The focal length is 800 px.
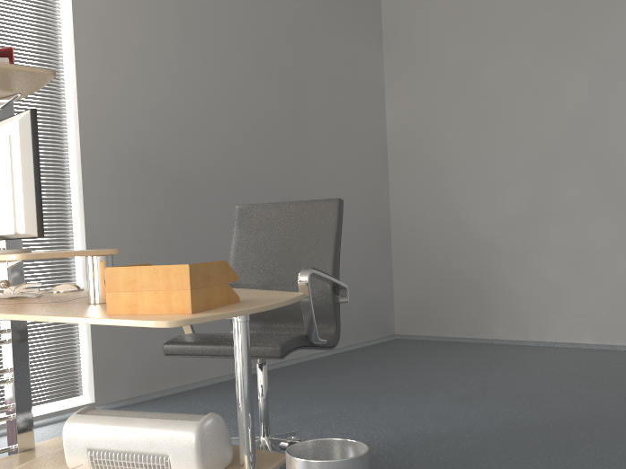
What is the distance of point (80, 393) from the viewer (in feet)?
13.9

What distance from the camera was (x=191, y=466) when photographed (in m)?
2.00

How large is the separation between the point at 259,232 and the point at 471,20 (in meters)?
3.60

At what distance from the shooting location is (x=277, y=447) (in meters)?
3.07

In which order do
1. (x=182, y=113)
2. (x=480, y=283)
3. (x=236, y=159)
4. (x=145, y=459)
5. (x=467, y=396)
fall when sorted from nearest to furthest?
1. (x=145, y=459)
2. (x=467, y=396)
3. (x=182, y=113)
4. (x=236, y=159)
5. (x=480, y=283)

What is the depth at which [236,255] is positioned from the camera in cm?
336

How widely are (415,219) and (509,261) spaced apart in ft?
2.85

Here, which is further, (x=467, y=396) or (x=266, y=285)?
(x=467, y=396)

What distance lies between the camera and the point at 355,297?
6.26 m

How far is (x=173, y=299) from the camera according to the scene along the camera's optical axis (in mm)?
1859

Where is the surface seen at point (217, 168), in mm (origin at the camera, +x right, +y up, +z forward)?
(-610, 420, 5071)

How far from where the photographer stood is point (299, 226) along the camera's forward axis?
328cm

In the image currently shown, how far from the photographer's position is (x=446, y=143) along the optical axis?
20.9 ft

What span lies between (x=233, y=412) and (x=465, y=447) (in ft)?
4.33

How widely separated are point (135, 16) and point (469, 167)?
9.47 feet

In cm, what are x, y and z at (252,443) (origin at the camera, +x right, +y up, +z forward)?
(-16, -55, 208)

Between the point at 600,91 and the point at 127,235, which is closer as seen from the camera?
the point at 127,235

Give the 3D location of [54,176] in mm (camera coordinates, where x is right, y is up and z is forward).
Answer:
(-1367, 307, 4177)

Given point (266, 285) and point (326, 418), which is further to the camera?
point (326, 418)

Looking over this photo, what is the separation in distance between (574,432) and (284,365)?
95.8 inches

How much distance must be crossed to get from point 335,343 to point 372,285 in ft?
11.0

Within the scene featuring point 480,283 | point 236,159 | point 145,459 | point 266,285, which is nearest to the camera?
point 145,459

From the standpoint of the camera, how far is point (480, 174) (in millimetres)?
6211
